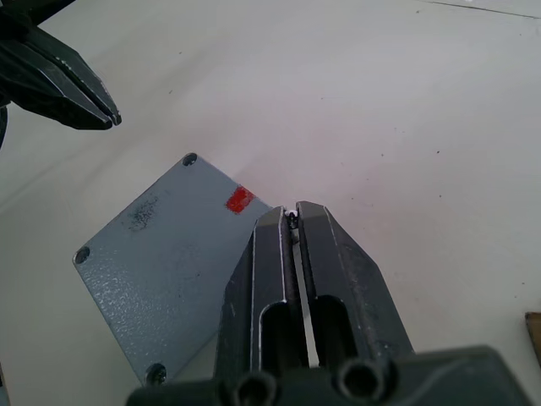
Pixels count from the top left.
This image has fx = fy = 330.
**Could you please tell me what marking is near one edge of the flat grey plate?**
A small red patch

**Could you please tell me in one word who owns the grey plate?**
Unknown

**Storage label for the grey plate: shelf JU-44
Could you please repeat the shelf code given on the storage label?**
Shelf JU-44

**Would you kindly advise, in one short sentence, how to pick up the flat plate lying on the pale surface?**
Grip it gently by opposite edges and lift it slowly and level.

**please estimate depth for pixel (239,229)
[m] Just the number.**
0.122

**Distance to pixel (176,167) exceeds distance to pixel (296,303) by how much, in m? Just the number.**
0.084

**From the camera's viewpoint, is the point @ (291,216) closer in than pixel (281,300)? Reply YES or NO.**
NO

